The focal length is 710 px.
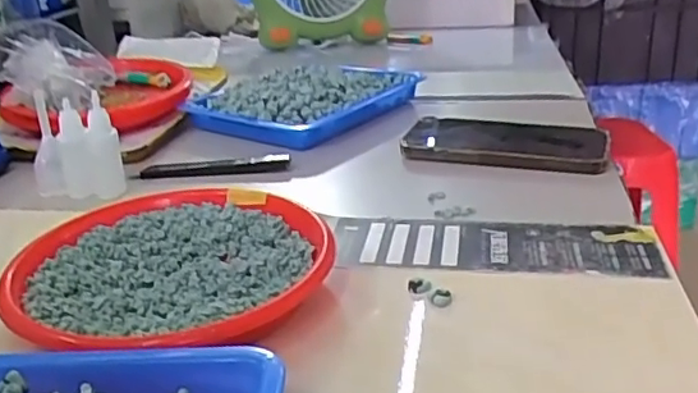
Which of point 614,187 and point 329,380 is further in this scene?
point 614,187

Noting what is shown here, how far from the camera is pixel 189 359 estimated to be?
0.307m

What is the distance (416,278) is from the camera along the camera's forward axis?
0.404 metres

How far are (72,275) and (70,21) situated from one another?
617 millimetres

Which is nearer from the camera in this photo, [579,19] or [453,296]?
[453,296]

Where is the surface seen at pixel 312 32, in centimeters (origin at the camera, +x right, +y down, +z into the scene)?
(-5.7, -25.8, 111.9)

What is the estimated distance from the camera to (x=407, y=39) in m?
1.173

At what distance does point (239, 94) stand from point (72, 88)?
16.0 cm

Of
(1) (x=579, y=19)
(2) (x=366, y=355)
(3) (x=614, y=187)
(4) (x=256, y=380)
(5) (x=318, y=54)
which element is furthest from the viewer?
(1) (x=579, y=19)

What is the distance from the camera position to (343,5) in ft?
3.703

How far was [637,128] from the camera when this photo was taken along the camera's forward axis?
1664 millimetres

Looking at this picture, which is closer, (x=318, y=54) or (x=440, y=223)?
(x=440, y=223)

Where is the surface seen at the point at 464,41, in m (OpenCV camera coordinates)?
(0.208, -0.278, 1.275)

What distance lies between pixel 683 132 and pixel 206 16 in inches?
63.07

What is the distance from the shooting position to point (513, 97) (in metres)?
0.759

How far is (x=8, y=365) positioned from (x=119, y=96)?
46.0 centimetres

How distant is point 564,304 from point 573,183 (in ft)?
0.631

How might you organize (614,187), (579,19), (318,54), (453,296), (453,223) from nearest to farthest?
1. (453,296)
2. (453,223)
3. (614,187)
4. (318,54)
5. (579,19)

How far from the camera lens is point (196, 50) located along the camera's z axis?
0.898 metres

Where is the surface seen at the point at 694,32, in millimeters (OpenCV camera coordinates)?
(1112, -526, 2279)

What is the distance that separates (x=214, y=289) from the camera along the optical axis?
380mm

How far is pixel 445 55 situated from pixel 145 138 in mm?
727

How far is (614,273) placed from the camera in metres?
0.405
